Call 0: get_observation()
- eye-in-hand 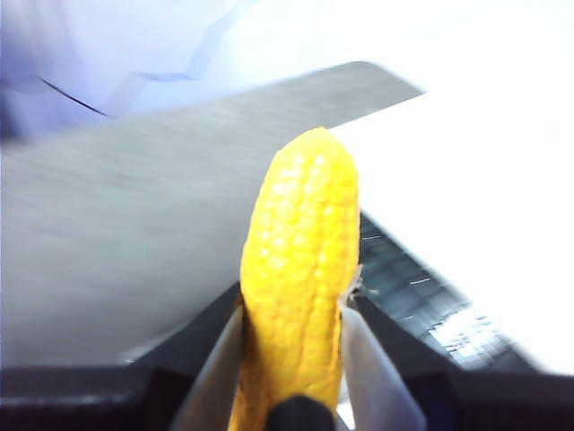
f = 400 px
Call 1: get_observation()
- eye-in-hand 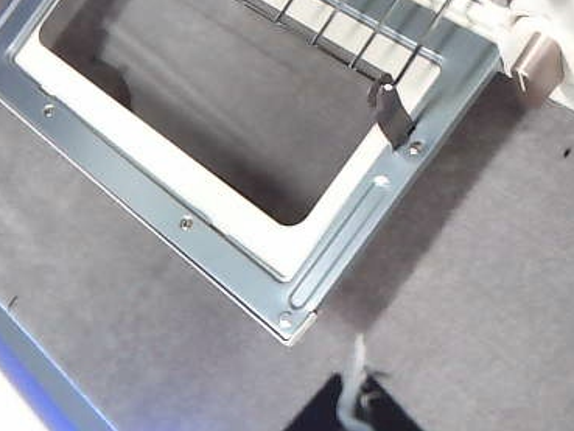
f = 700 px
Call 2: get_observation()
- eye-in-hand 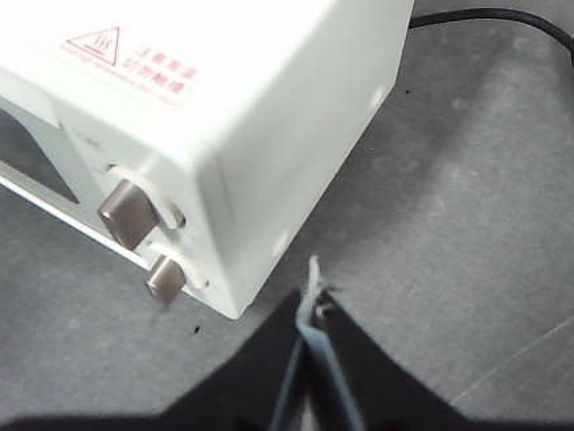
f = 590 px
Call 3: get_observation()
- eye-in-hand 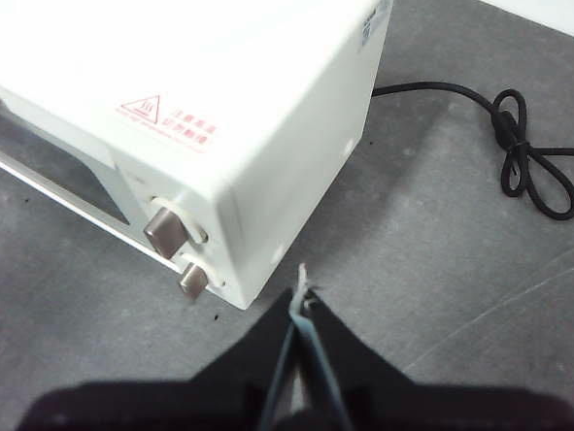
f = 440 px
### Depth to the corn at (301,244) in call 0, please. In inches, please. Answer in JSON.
{"value_in": 4.4}

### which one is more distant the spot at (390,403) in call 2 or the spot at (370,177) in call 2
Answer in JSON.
{"value": "spot at (370,177) in call 2"}

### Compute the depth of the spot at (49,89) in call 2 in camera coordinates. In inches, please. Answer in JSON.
{"value_in": 8.0}

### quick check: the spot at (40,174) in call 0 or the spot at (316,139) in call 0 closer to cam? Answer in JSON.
{"value": "spot at (316,139) in call 0"}

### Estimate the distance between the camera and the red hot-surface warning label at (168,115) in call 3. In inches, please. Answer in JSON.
{"value_in": 8.3}

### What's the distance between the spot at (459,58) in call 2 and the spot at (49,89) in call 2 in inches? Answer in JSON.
{"value_in": 13.9}

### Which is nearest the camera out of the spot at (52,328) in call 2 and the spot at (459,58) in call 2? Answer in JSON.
{"value": "spot at (52,328) in call 2"}

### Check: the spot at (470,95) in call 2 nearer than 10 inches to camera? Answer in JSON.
{"value": false}

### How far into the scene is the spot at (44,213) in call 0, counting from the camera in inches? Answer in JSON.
{"value_in": 20.5}

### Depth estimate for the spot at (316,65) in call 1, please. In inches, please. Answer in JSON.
{"value_in": 15.9}

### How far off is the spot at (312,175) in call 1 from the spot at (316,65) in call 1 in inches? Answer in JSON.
{"value_in": 2.5}

